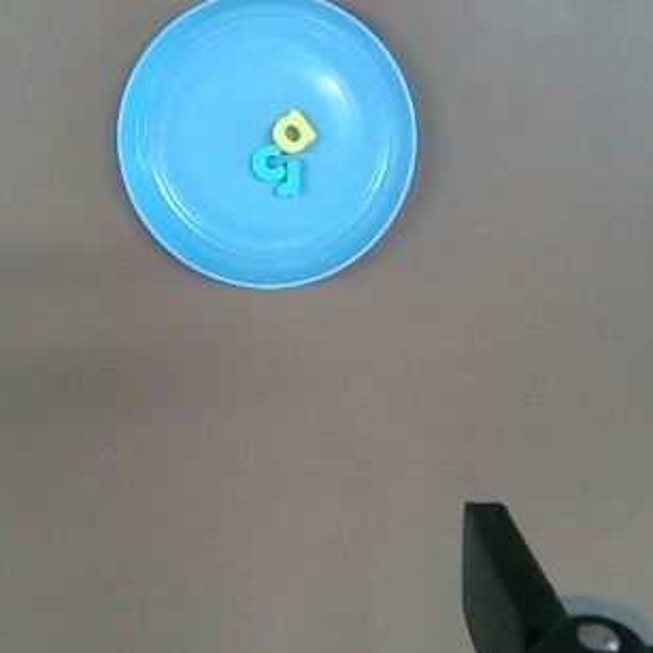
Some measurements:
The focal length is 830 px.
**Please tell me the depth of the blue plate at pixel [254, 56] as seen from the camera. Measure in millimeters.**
552 mm

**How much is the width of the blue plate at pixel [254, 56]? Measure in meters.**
0.197 m

